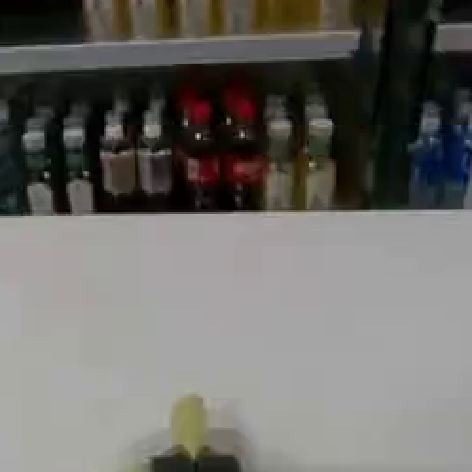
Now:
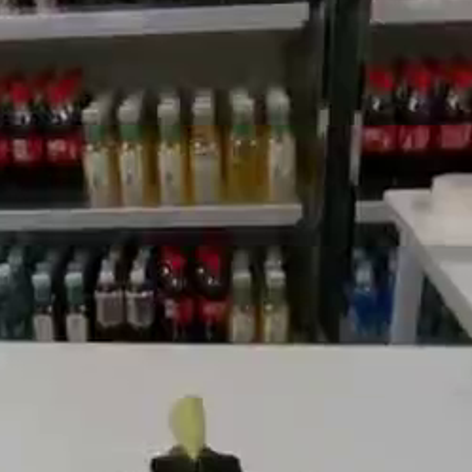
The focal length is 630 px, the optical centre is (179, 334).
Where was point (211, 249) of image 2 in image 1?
[239, 93]
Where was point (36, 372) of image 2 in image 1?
[63, 264]
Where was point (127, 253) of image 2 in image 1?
[137, 101]
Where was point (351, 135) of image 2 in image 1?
out of view
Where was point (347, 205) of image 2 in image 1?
[420, 30]
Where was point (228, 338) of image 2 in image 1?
[263, 204]
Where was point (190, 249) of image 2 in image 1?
[214, 94]
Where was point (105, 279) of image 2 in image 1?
[112, 136]
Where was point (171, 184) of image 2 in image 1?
[194, 6]
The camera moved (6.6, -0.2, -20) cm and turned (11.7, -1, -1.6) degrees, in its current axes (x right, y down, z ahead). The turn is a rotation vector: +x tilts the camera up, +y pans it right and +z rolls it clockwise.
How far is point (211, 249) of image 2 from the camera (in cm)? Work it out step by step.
In image 1: (239, 93)
Lens distortion: small
Corrected for the turn = (239, 93) rotated by (-11.7, 1, 1.6) degrees = (251, 233)
Shift in x = 251 - 211 = 40 px
Pixels from centre = 251 - 179 = 72 px
Depth = (focal length * move right - pixels from centre * move ahead) / shift = (630 * 6.6 - 72 * (-20)) / 40 = (4158 - (-1440)) / 40 = 5598 / 40 = 139.9 cm
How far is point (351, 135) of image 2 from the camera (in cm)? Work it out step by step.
In image 1: out of view, so can't triangulate
Depth by eye ≈ 108.9 cm
